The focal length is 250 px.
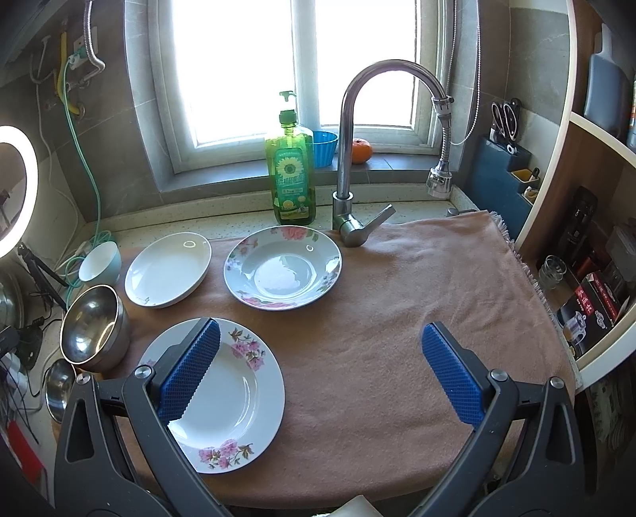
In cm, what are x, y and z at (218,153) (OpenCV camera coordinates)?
(-27.5, -26.7, 59.1)

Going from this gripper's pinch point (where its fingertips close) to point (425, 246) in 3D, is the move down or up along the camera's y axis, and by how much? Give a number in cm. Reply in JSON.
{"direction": "up", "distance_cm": 4.6}

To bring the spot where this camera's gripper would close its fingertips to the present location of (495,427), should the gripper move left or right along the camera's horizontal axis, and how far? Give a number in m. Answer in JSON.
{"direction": "right", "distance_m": 0.049}

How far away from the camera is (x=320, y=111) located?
22.29 inches

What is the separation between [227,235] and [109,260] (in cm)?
27.2

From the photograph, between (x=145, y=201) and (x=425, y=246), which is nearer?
(x=425, y=246)

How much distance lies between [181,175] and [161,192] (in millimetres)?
91

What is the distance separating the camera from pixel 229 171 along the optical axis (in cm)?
57.5

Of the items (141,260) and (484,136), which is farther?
(484,136)

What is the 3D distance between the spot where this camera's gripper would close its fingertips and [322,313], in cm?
21.1

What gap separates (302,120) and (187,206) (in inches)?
14.48

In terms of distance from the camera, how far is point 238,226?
1.780 ft

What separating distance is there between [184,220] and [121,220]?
8.88 inches

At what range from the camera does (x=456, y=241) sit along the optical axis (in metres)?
0.430

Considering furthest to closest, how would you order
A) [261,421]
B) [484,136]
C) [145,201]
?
[145,201], [484,136], [261,421]

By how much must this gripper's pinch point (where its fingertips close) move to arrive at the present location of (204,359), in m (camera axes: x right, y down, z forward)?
(-0.053, 0.012, -0.035)

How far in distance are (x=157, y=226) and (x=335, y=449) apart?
647mm

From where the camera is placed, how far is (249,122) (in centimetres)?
58.2

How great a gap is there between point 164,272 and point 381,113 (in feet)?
2.293

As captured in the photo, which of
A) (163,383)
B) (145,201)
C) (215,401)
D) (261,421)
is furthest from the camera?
(145,201)

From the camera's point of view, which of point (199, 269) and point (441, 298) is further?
point (199, 269)

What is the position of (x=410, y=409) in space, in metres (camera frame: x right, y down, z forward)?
(0.107, 0.187, 0.232)

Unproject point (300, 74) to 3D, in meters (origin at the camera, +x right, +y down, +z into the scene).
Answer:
(-0.047, -0.434, 0.488)

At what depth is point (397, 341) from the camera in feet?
0.987

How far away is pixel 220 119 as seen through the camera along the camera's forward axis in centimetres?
56.0

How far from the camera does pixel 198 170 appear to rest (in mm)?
598

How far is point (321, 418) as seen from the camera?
23.0cm
